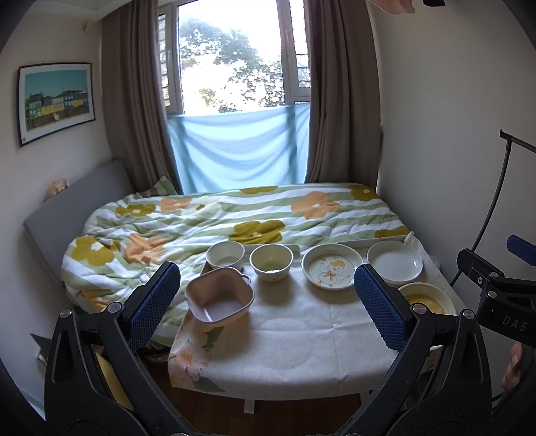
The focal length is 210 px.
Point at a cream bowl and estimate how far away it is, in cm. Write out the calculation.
Location: (271, 262)
Endpoints: (251, 264), (292, 261)
Span in pixels = sqrt((292 - 251)^2 + (264 - 261)^2) = 41 px
Actual span: about 11.3 cm
Distance from the camera = focal length * actual span / span in pixels = 210 * 11.3 / 41 = 57.9 cm
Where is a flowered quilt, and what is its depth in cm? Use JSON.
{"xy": [235, 221], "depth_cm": 112.3}
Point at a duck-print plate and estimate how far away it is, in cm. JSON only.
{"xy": [332, 267], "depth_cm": 55.2}
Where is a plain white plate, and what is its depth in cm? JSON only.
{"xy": [394, 261], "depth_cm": 53.4}
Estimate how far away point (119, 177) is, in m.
1.314
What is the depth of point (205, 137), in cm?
150.1
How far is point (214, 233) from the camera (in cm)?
103.2
